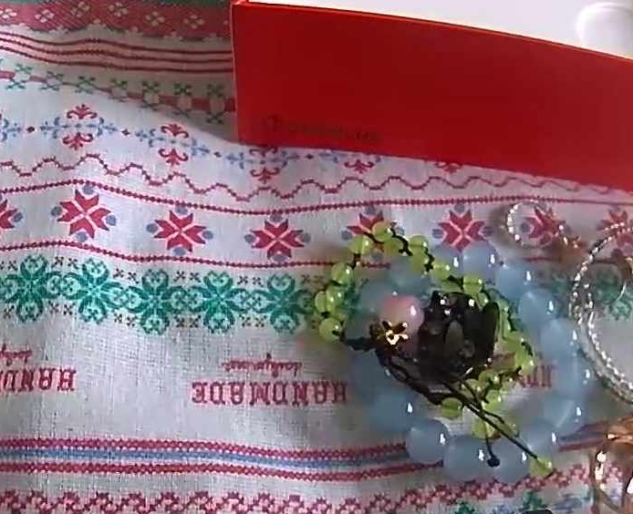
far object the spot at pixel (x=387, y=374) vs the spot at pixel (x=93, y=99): the spot at pixel (x=93, y=99)
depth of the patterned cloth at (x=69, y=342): 0.173 m
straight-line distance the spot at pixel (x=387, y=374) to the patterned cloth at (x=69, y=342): 0.089 m
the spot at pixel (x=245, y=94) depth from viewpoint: 0.209 m
